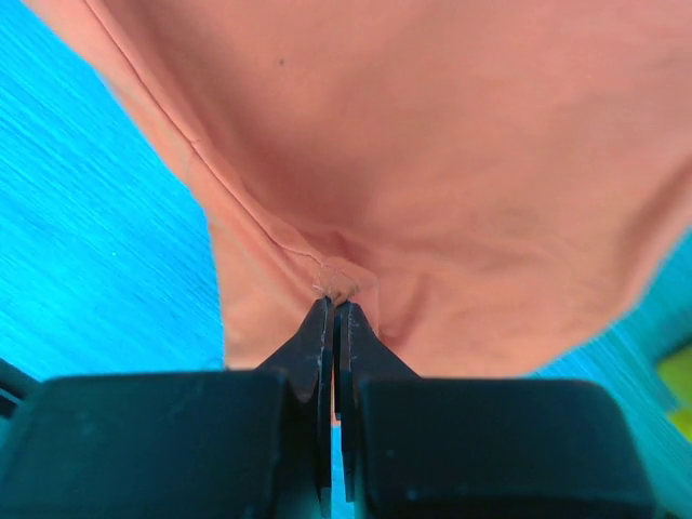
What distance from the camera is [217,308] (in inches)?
9.58

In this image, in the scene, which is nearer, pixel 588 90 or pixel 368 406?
pixel 368 406

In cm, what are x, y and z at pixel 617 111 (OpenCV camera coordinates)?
(12.8, -7.0, 19.9)

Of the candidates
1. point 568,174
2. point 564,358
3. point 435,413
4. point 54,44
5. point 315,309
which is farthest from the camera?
point 564,358

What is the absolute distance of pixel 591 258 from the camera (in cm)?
22.7

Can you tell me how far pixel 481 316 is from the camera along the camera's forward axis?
0.241 metres

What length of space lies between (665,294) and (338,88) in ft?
0.729

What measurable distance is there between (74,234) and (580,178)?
26.4 cm

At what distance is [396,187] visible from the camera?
21.4cm

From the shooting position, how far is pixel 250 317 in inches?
9.45

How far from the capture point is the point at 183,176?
0.205m

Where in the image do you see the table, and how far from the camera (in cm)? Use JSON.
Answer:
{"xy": [87, 216], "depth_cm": 21.7}

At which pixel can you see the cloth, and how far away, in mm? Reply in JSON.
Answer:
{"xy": [454, 162], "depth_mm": 209}

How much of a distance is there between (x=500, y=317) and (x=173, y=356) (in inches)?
7.69

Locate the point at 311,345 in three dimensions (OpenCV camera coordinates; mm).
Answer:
(-8, 20, 99)

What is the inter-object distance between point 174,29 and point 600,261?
0.237m

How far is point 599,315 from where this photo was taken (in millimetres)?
235

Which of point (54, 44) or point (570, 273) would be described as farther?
point (570, 273)

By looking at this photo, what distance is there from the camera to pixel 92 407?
0.033 m
